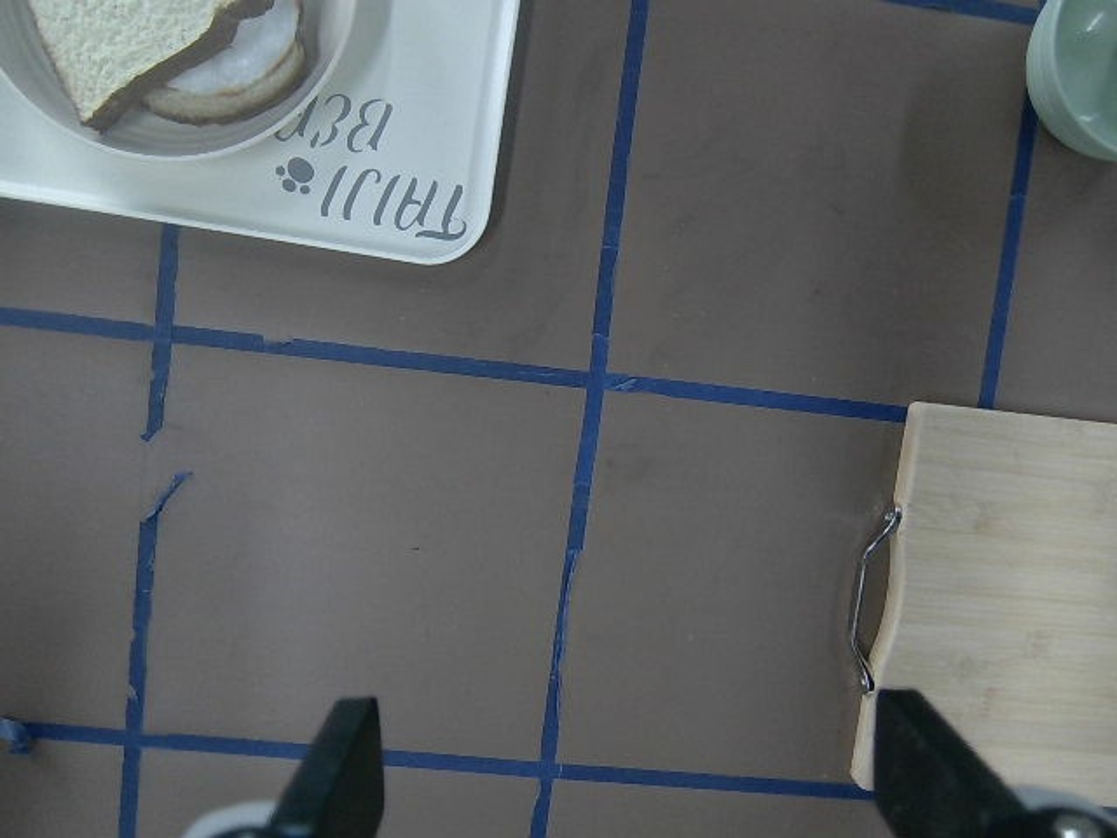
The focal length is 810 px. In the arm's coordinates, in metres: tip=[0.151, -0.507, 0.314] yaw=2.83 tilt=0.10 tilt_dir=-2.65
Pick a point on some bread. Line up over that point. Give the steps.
Bread: pixel (114, 51)
Spot straight below the gripper: (546, 498)
Error right in the image ≈ -0.213 m
Error up in the image ≈ 0.240 m
Image right, in the arm's axes = (cos(yaw), sin(yaw)) = (cos(2.83), sin(2.83)) = (-0.952, 0.307)
Image up, in the arm's axes = (-sin(yaw), cos(yaw)) = (-0.307, -0.952)
Move = error right × image right + error up × image up = -0.213 × (-0.952, 0.307) + 0.240 × (-0.307, -0.952) = (0.129, -0.294) m
Goal = tip + move = (0.151, -0.507) + (0.129, -0.294) = (0.280, -0.801) m
Distance to move = √(0.129² + (-0.294)²) = 0.321 m
Lined up to begin with (within 0.02 m)? 0.321 ≥ 0.02, so no
